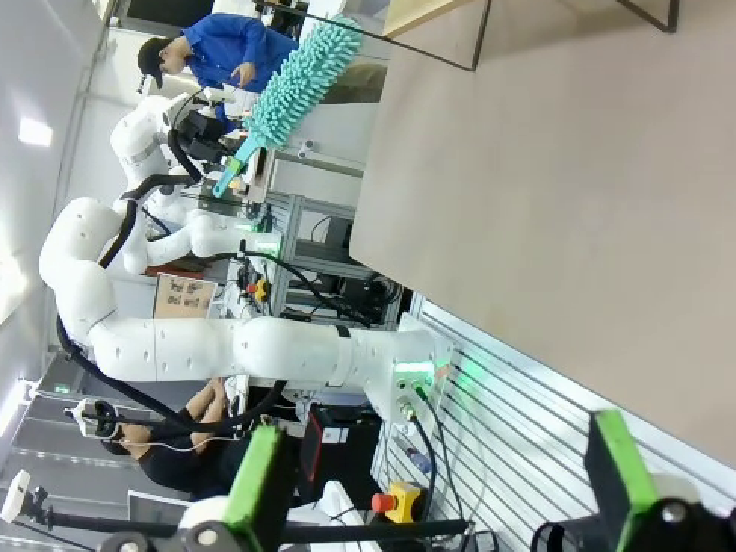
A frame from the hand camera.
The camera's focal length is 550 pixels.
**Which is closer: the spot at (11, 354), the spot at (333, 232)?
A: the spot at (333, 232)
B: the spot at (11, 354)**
A: the spot at (333, 232)

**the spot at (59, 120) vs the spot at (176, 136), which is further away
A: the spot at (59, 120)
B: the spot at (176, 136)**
A: the spot at (59, 120)

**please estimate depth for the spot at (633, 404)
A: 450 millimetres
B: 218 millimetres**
A: 450 millimetres

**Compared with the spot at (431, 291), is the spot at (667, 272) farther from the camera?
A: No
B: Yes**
A: No

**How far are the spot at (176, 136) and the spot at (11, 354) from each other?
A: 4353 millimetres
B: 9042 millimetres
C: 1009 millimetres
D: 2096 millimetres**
A: 4353 millimetres

